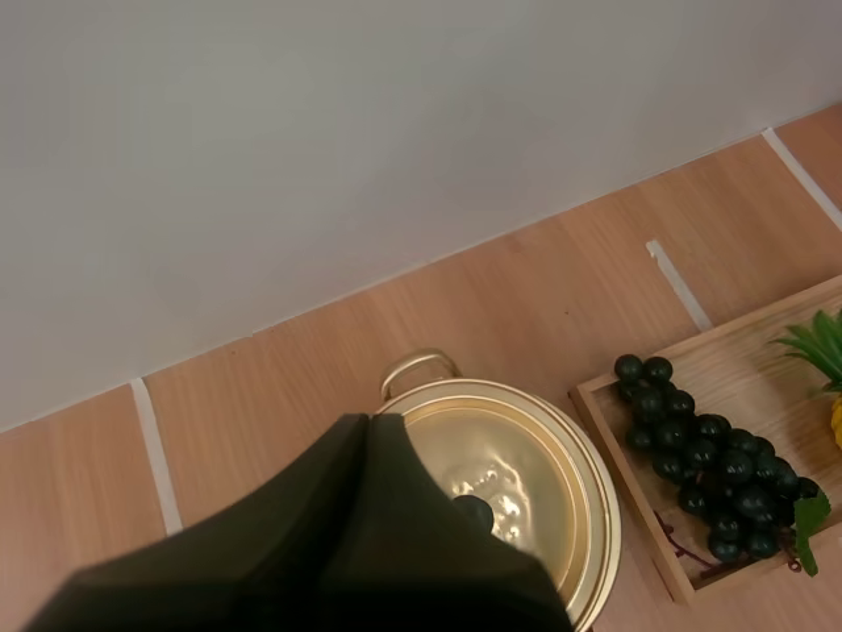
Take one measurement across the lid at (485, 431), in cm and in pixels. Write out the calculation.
True size ≈ 23.5 cm
Endpoints: (412, 354), (616, 569)
Size in the image = √((616 − 412)² + (569 − 354)²) = 296 px
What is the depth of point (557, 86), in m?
0.37
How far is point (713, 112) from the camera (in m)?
0.48
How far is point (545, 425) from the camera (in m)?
0.36
